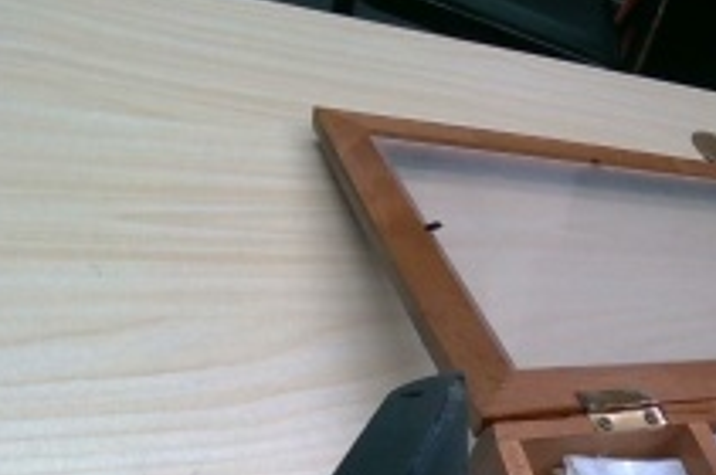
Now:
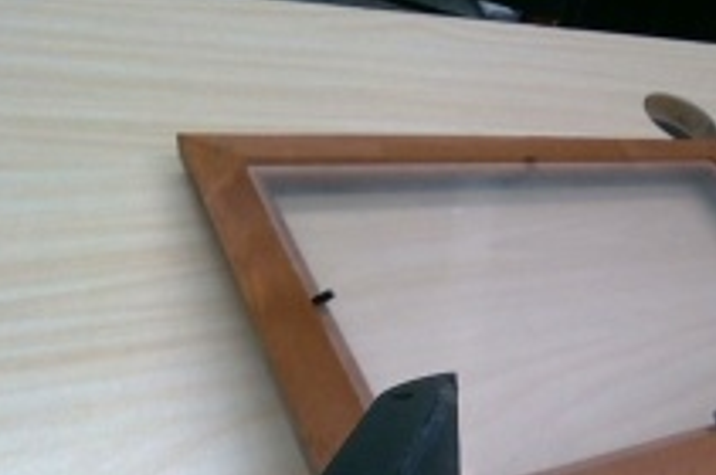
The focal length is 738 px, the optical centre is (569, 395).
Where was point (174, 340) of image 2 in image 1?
[304, 258]
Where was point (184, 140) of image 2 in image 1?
[319, 112]
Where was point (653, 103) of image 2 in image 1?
[699, 139]
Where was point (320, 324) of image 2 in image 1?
[430, 243]
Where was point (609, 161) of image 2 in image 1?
[662, 170]
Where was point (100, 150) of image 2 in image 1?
[249, 115]
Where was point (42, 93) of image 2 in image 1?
[207, 69]
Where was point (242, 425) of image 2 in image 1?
[356, 326]
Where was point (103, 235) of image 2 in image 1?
[251, 175]
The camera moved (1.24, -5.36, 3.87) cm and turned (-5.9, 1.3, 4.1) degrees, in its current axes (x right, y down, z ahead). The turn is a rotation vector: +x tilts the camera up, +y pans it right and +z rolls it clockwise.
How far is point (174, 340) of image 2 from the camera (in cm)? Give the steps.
Match in image 1: (304, 258)
Lens distortion: small
Corrected for the turn = (304, 258) rotated by (5.9, -1.3, -4.1) degrees = (266, 197)
Disparity in y = 197 - 340 = -143 px
Pixels from centre = 197 - 395 = -198 px
Depth = (focal length · move down - pixels from centre · move ahead) / disparity = (738 · (-5.36) - (-198) · 3.87) / (-143) = (-3955.68 - (-766.26)) / (-143) = -3189.42 / (-143) = 22.3 cm
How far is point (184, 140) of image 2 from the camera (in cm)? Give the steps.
Match in image 1: (319, 112)
Lens distortion: small
Corrected for the turn = (319, 112) rotated by (5.9, -1.3, -4.1) degrees = (265, 39)
Disparity in y = 39 - 140 = -101 px
Pixels from centre = 39 - 395 = -356 px
Depth = (focal length · move down - pixels from centre · move ahead) / disparity = (738 · (-5.36) - (-356) · 3.87) / (-101) = (-3955.68 - (-1377.72)) / (-101) = -2577.96 / (-101) = 25.5 cm
